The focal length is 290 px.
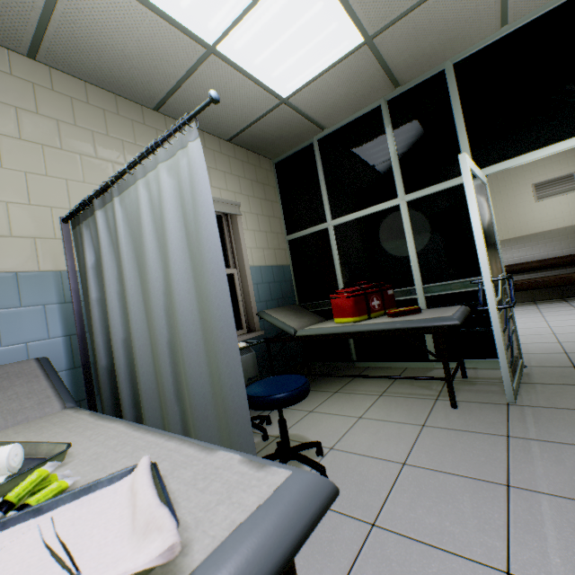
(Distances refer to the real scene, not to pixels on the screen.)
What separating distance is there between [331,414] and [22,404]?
2.14 m

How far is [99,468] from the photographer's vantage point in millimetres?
772

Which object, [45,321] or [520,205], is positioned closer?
[45,321]

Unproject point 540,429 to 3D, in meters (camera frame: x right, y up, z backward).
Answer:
(1.60, -0.90, -1.82)

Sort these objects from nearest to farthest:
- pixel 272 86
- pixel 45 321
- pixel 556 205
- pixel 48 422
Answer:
1. pixel 48 422
2. pixel 45 321
3. pixel 272 86
4. pixel 556 205

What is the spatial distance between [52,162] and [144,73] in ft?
3.69

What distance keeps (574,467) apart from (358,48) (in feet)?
11.5

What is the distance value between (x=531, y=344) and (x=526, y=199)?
5024mm

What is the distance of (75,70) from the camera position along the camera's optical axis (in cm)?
242

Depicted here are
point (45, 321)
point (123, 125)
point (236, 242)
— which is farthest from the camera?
point (236, 242)

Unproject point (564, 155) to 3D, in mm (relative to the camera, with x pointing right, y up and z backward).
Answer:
(6157, 2924, -6387)

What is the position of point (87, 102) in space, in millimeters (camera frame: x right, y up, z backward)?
(-1775, 1639, -2553)

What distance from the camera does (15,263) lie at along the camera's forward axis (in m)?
2.01

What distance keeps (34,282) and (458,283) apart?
12.7 ft

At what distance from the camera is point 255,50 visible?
8.31 ft

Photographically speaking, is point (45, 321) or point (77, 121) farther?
point (77, 121)

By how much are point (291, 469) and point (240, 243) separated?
332 cm

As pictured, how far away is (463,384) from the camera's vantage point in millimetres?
2744

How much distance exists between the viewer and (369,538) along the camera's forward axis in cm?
126

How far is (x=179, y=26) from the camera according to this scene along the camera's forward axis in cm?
222

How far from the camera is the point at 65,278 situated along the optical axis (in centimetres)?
222

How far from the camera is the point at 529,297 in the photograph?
6.92m

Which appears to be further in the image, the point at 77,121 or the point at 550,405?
the point at 77,121
